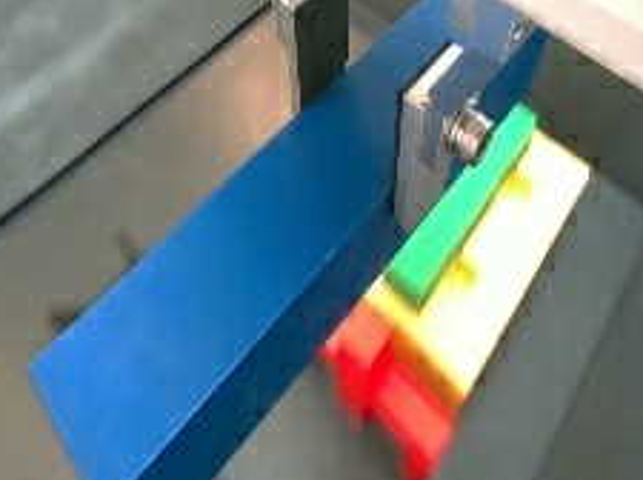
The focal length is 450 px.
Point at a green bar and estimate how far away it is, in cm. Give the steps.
Location: (427, 255)
Edge pixels: (400, 293), (525, 105)
Apparent span = √((525 - 400)² + (293 - 105)²) = 226 px
Real span ≈ 20.4 cm
Depth = focal length × real span / apparent span = 450 × 20.4 / 226 = 40.6 cm
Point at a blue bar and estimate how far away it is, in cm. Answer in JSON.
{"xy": [170, 375], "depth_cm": 10.4}
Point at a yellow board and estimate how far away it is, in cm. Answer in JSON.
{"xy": [461, 324], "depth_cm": 37.6}
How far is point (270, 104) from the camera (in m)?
0.562
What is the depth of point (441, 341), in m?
0.369
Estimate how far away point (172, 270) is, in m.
0.117
